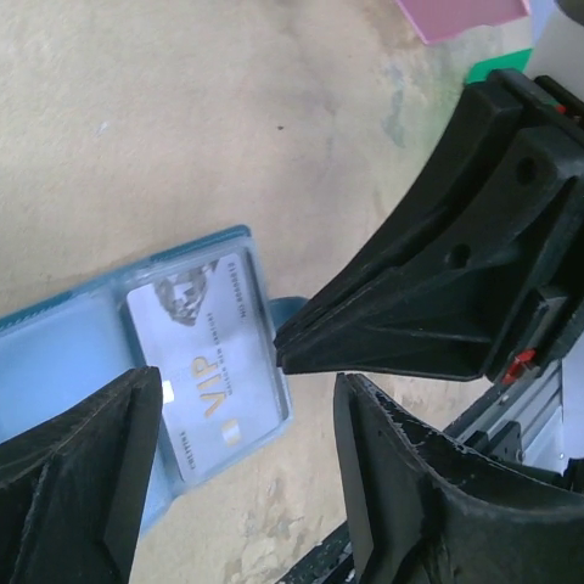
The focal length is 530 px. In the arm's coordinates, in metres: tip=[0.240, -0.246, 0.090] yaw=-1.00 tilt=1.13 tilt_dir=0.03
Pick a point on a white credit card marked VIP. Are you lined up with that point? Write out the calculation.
White credit card marked VIP: at (196, 316)
Where the gripper would land if it went straight down: (96, 363)
Offset right in the image ≈ 0.035 m
Offset up in the image ≈ 0.019 m
Image right, in the arm's axes = (cos(yaw), sin(yaw)) = (cos(-1.00), sin(-1.00)) = (0.540, -0.841)
Image up, in the arm's axes = (-sin(yaw), cos(yaw)) = (0.841, 0.540)
Move = offset right × image right + offset up × image up = 0.035 × (0.540, -0.841) + 0.019 × (0.841, 0.540) = (0.035, -0.019) m
Target = tip + move = (0.240, -0.246) + (0.035, -0.019) = (0.275, -0.265) m
Distance to move = √(0.035² + (-0.019)²) = 0.040 m
Lined up (within 0.02 m)? 0.040 ≥ 0.02, so no
